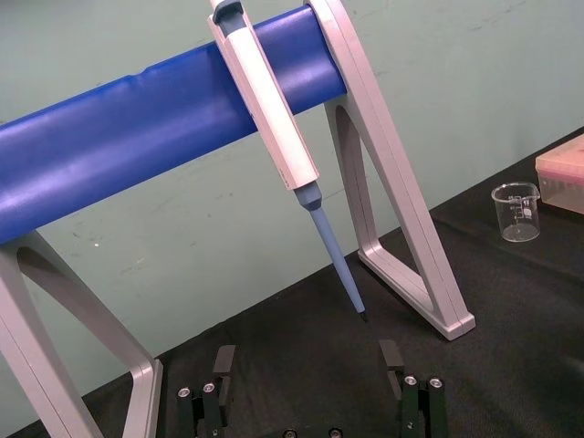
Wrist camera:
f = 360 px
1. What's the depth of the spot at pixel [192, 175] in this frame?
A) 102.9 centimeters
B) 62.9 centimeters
B
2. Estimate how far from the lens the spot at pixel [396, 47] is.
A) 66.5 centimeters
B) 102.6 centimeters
A
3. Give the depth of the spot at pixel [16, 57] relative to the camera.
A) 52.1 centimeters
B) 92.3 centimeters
A
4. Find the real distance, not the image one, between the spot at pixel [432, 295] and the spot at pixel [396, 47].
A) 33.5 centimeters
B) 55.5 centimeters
B
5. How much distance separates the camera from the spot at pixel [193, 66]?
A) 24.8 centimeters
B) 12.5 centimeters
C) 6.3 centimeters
A
